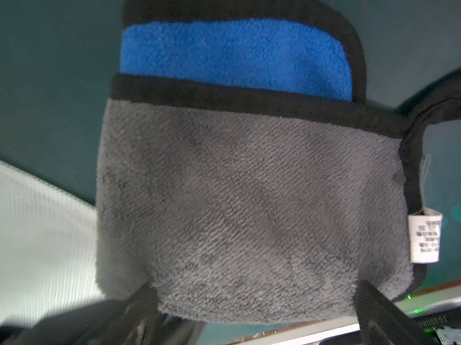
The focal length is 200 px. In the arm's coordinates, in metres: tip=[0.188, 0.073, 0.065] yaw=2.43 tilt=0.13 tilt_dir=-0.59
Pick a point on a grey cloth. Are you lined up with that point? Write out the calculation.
Grey cloth: at (249, 202)
Where the gripper would land: (258, 297)
Gap right in the picture: about -0.007 m
Gap up in the picture: about 0.036 m
Picture right, in the arm's axes = (cos(yaw), sin(yaw)) = (cos(2.43), sin(2.43)) = (-0.757, 0.653)
Picture up, in the arm's axes = (-sin(yaw), cos(yaw)) = (-0.653, -0.757)
Move = gap right * picture right + gap up * picture up = -0.007 * (-0.757, 0.653) + 0.036 * (-0.653, -0.757) = (-0.018, -0.032) m
Goal = tip + move = (0.188, 0.073) + (-0.018, -0.032) = (0.170, 0.041) m
Length of the move = sqrt((-0.018)^2 + (-0.032)^2) = 0.037 m
Lined up (within 0.02 m)? 0.037 >= 0.02, so no
